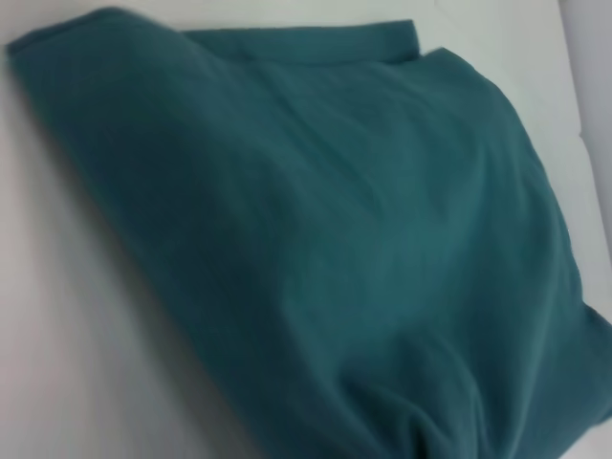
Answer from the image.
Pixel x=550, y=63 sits 65.1 cm from the camera.
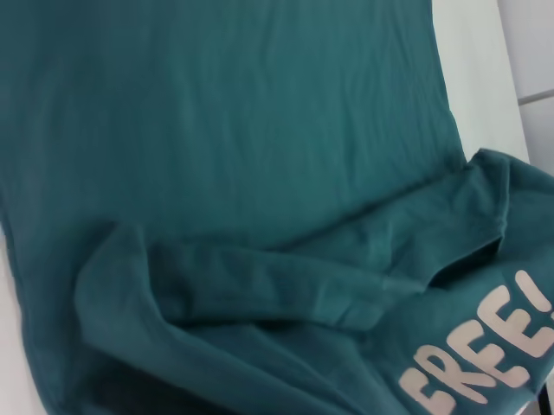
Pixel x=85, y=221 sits 25.5 cm from the camera.
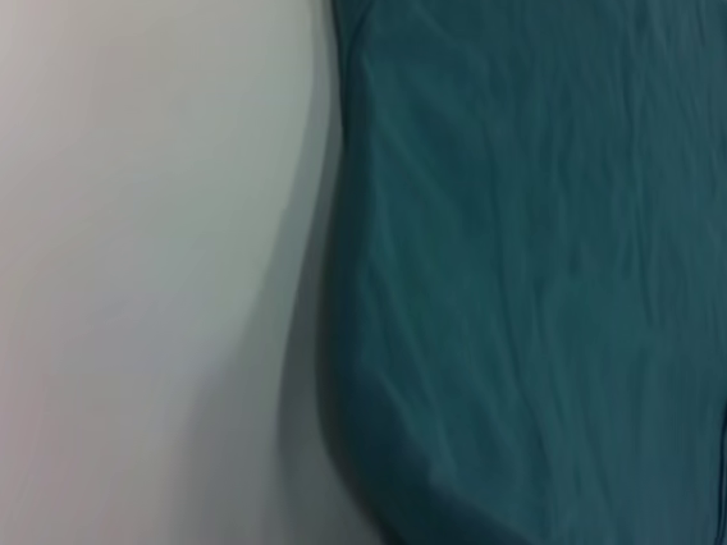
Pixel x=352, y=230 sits 23.2 cm from the camera.
